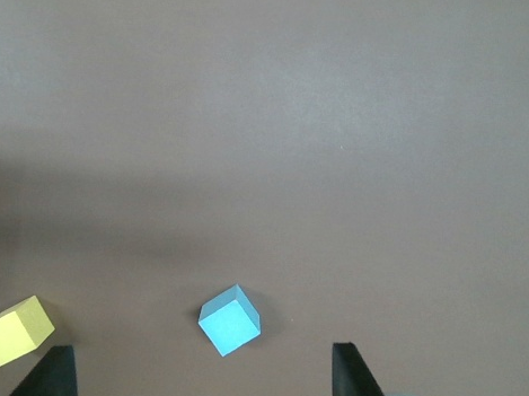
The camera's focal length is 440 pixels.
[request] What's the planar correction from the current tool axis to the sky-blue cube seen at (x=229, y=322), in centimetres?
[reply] right: 0.9 cm; down: 16.3 cm
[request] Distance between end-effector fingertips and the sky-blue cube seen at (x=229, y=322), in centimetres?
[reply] 42.8 cm
